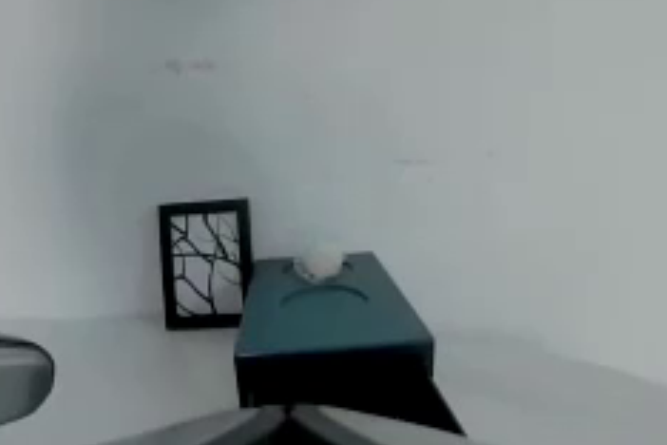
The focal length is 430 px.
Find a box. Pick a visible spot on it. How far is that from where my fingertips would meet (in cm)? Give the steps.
Where the fingertips would meet: pixel (258, 393), depth ~ 10.7 cm
Box: pixel (332, 323), depth ~ 34.3 cm
Forward = object depth - fingertip depth = 34.3 - 10.7 = 23.6 cm
Right of the fingertips ~ 4.6 cm
Down from the fingertips ~ 5.6 cm
Total distance = sqrt(forward**2 + right**2 + down**2) = sqrt(23.6**2 + 4.6**2 + 5.6**2) = 24.7 cm
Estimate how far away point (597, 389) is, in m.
0.313
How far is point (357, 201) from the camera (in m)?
0.521
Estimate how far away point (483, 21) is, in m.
0.499
